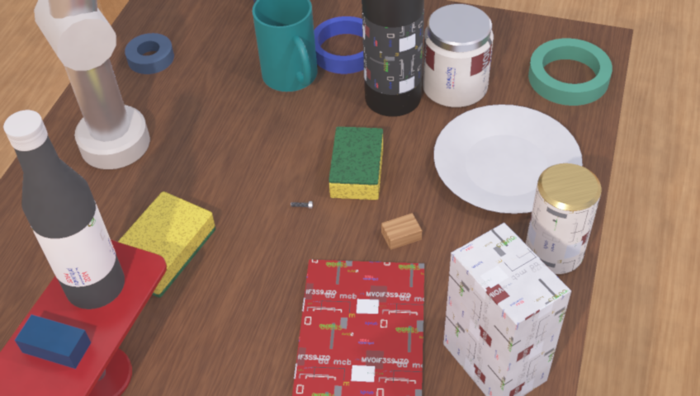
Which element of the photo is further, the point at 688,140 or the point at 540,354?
the point at 688,140

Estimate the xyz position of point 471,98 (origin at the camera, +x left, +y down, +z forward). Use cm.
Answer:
(-16.0, -13.1, 117.9)

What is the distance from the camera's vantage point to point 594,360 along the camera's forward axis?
1.759 m

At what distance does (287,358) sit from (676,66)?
1684 millimetres

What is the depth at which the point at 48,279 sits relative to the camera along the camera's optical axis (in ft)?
3.403

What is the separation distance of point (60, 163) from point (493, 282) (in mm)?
394

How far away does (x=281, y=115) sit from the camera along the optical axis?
3.923ft

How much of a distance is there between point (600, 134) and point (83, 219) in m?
0.668

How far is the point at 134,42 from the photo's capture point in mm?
1273

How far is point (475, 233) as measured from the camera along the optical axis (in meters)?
1.057

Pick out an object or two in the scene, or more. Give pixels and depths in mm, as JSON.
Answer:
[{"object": "mug", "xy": [286, 43], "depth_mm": 1159}, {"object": "bottle", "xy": [64, 217], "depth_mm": 782}]

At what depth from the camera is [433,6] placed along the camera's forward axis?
1.331 meters

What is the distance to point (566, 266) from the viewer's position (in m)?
1.000

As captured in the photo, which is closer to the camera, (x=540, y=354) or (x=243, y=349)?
(x=540, y=354)

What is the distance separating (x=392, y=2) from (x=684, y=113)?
137.1 centimetres

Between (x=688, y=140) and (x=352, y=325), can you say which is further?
(x=688, y=140)

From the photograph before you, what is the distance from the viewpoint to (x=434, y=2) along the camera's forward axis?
133.7 centimetres

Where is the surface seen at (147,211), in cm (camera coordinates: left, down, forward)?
(23.8, 1.6, 105.5)
